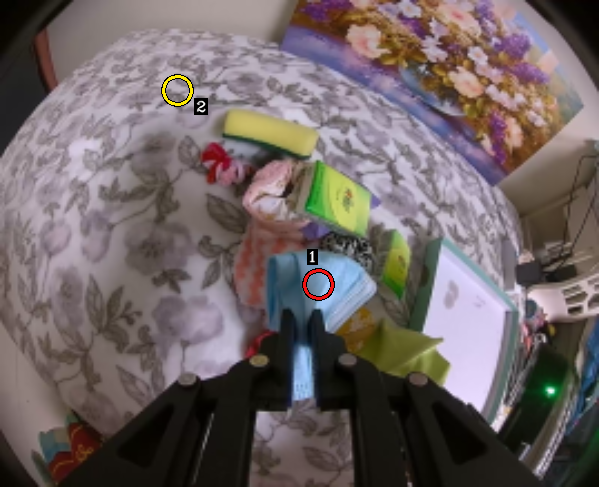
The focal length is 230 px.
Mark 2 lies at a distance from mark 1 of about 0.344 m.
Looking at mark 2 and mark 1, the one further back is mark 2.
